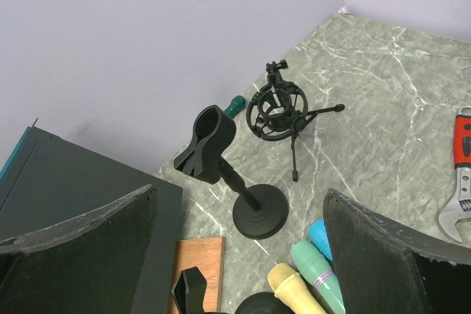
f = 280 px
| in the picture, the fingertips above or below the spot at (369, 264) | Above |
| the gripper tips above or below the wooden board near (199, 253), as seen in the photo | Above |
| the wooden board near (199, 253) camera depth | 53 centimeters |
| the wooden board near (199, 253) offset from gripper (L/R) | Left: 9 centimeters |
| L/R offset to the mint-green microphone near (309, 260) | Right: 9 centimeters |
